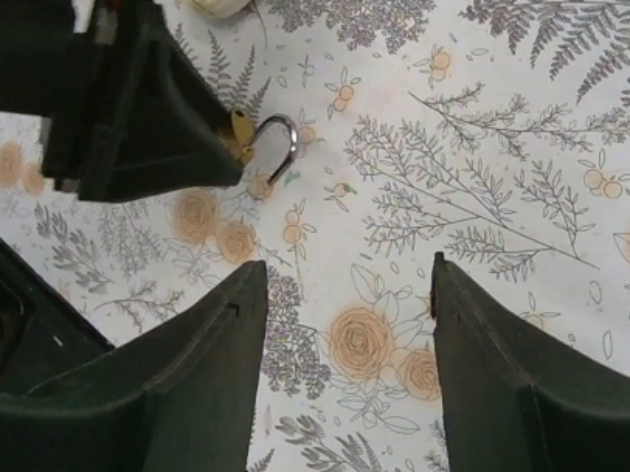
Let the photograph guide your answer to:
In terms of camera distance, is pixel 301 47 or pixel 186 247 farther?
pixel 186 247

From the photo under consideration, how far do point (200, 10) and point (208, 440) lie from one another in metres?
0.349

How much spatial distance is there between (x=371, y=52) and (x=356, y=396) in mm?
199

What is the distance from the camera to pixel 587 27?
291 millimetres

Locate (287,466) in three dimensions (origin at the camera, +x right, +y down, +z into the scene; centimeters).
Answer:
(-1.5, 13.4, 36.8)

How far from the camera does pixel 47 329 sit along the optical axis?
492 millimetres

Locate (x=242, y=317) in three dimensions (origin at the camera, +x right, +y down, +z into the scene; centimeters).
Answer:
(-1.3, 1.5, 11.7)

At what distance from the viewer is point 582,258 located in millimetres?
288

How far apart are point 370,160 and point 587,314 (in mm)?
143

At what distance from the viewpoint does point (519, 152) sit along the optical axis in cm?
30.6

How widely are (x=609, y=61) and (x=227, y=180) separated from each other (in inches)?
8.09

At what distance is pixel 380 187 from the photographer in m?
0.346

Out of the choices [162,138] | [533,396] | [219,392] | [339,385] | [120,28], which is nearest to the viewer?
[533,396]

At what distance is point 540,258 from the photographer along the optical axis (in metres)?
0.298

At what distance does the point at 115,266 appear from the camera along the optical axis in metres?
0.452

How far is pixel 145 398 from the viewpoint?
2.79 inches

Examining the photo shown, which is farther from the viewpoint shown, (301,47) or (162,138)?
(301,47)

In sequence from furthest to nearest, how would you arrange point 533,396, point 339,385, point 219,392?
point 339,385 > point 219,392 > point 533,396

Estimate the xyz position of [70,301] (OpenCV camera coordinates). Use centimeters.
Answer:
(-18.4, 4.9, 47.5)

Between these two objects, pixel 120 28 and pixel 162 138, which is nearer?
pixel 120 28

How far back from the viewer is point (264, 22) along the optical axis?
0.396 metres

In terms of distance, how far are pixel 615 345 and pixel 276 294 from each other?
0.629ft

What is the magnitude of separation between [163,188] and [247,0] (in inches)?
6.09
